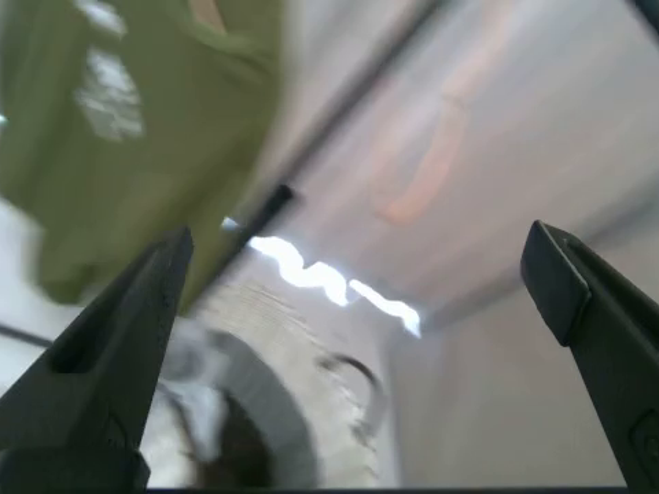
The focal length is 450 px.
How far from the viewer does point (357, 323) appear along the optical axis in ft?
5.40

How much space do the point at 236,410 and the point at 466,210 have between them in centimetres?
89.9

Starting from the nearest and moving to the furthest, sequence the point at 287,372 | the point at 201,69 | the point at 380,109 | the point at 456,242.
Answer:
the point at 201,69 < the point at 287,372 < the point at 380,109 < the point at 456,242

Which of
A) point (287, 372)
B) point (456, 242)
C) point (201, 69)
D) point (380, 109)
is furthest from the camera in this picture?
point (456, 242)

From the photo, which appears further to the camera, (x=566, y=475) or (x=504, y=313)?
(x=504, y=313)

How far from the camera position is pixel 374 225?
1461 mm

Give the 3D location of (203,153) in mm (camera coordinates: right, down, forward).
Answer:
(-100, -75, 353)

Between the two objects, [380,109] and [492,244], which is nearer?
[380,109]

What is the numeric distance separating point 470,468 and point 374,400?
1.214 feet

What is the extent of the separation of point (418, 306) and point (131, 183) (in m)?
1.51

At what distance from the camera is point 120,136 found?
1.429ft

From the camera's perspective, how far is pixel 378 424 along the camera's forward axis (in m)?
1.44

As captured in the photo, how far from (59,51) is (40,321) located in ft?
2.32

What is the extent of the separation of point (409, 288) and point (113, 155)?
139.1 centimetres

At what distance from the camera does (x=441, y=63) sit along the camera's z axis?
1.07 m

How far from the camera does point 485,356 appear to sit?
1356 millimetres

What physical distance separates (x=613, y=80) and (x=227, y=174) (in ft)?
3.69

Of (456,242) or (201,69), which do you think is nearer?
(201,69)

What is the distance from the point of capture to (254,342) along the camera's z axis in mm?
892

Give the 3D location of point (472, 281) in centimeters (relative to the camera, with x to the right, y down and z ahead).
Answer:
(53.5, 13.0, 165.9)

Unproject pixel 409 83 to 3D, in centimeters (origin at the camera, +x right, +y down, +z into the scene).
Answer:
(20.1, -41.1, 111.1)

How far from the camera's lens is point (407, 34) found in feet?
1.41

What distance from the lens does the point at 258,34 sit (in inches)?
12.28
